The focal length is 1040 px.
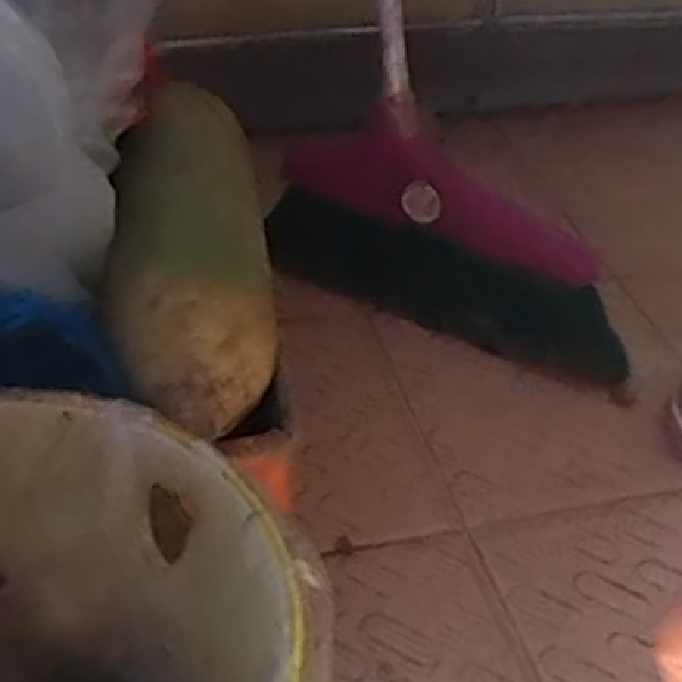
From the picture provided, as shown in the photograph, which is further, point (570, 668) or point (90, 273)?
point (570, 668)

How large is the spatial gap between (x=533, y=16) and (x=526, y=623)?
1.727 ft

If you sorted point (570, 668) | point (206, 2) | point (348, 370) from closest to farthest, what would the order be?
point (570, 668) → point (348, 370) → point (206, 2)

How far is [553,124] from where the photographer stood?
98.1 centimetres

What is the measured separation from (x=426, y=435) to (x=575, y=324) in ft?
0.474

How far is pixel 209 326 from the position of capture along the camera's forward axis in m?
0.441

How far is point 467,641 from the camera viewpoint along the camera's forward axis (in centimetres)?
55.8

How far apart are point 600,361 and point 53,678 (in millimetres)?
432

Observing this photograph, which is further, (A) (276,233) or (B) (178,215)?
(A) (276,233)

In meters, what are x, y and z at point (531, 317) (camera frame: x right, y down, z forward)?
(0.132, -0.017, 0.724)

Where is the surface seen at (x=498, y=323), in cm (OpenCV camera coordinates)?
(10.9, -1.3, 72.2)

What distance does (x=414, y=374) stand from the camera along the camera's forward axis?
2.284ft

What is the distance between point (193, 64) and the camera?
79.4 centimetres

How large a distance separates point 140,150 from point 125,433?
161mm

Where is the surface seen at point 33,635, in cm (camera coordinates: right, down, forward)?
(-12.6, 12.0, 42.9)

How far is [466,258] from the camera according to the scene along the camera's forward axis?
72.0cm

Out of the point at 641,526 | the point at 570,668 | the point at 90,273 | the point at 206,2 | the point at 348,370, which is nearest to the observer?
the point at 90,273

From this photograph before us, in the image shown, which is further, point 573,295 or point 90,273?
point 573,295

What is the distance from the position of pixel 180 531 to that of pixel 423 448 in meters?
0.298

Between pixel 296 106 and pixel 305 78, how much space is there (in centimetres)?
2.7

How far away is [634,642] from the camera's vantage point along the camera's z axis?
1.840ft

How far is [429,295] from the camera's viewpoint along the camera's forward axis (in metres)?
0.722

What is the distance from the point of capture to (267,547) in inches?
13.39
